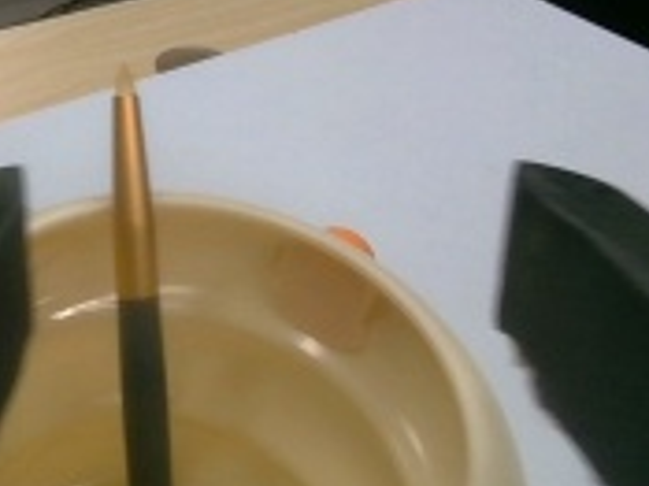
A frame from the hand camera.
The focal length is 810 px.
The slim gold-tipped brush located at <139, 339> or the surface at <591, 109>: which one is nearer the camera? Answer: The slim gold-tipped brush located at <139, 339> is nearer.
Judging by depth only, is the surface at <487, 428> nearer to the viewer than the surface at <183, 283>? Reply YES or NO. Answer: YES.
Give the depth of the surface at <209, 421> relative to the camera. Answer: About 0.169 metres from the camera.
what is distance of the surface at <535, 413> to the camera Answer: Its depth is about 0.266 metres.
